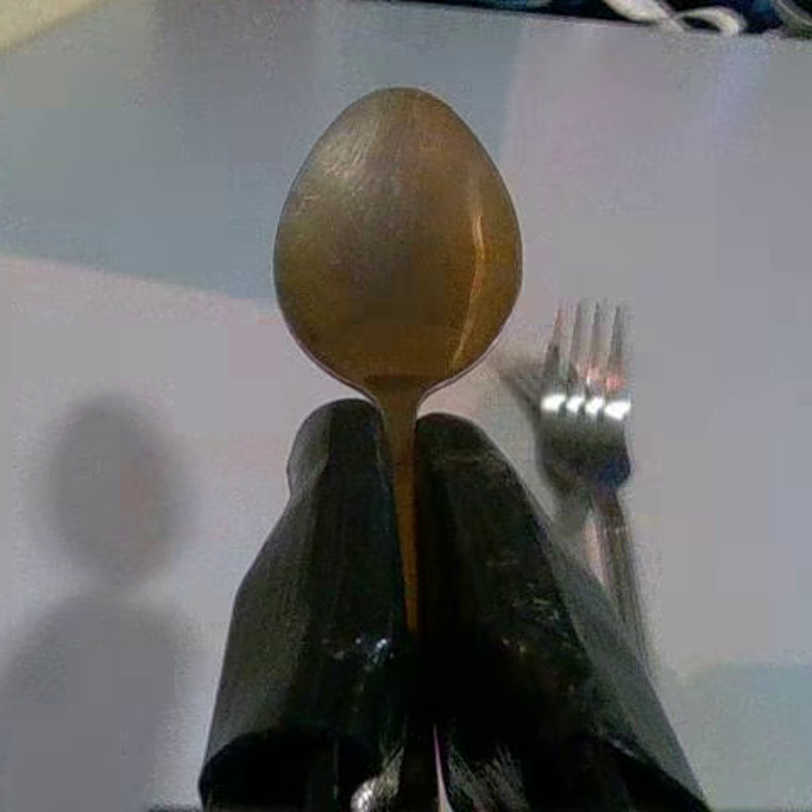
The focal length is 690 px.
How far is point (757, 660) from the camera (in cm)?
14.5
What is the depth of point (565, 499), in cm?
17.6
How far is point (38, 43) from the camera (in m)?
0.48
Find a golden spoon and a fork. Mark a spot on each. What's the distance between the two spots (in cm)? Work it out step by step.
Golden spoon: at (398, 246), depth ≈ 11.5 cm
Fork: at (591, 425), depth ≈ 18.9 cm
Difference across the image ≈ 6.8 cm
Depth difference = 18.9 - 11.5 = 7.4 cm
Total distance = √(difference across the image² + depth difference²) = √(6.8² + 7.4²) = 10.0 cm
